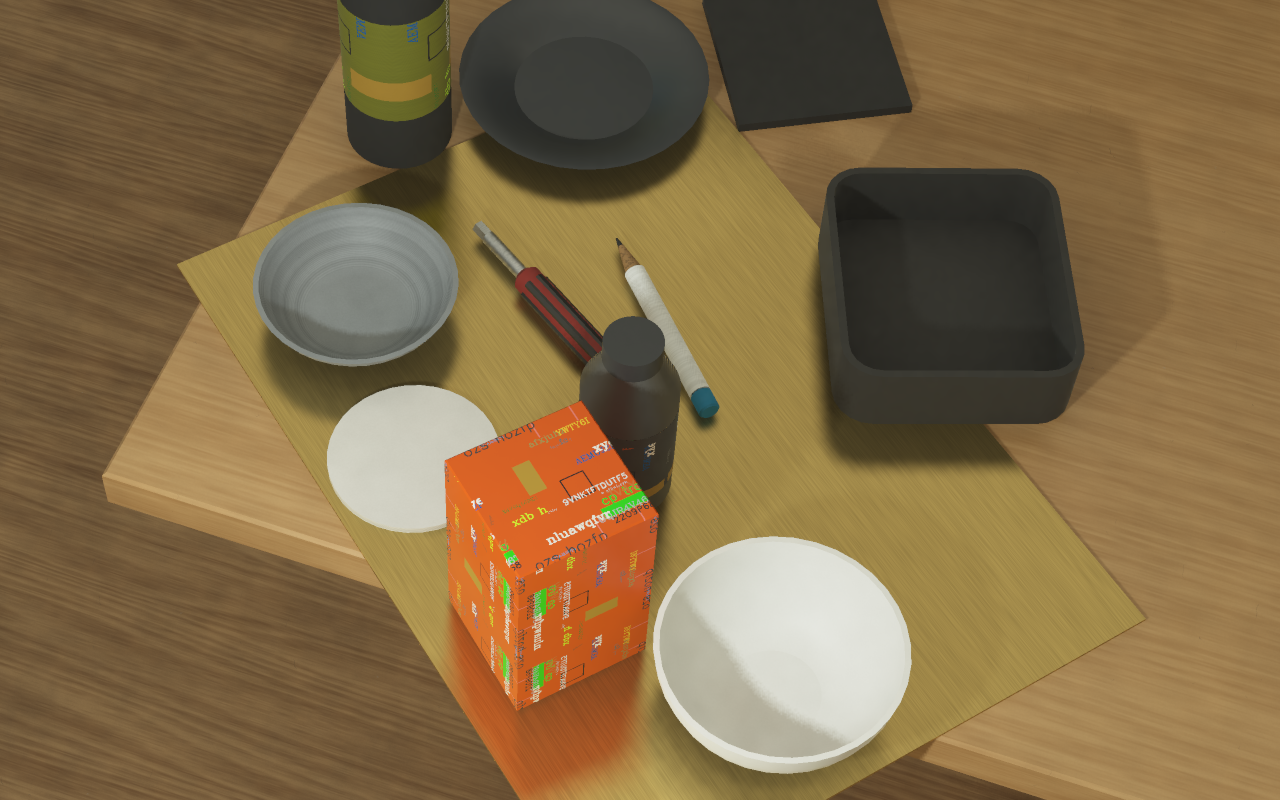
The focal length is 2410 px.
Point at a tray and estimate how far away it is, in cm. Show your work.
Pixel: (948, 296)
Opposite edges: (823, 295), (1075, 295)
Size in the image = 1075 - 823 = 252 px
Actual size ≈ 13.3 cm
Depth = focal length × actual size / size in the image = 2410 × 13.3 / 252 = 127.2 cm
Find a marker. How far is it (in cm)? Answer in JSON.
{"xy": [672, 335], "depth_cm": 129.0}
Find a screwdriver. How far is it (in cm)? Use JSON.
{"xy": [546, 300], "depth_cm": 129.4}
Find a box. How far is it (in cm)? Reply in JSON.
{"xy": [549, 553], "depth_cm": 107.4}
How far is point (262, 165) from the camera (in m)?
2.166
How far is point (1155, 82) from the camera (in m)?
1.433
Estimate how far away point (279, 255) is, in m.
1.297
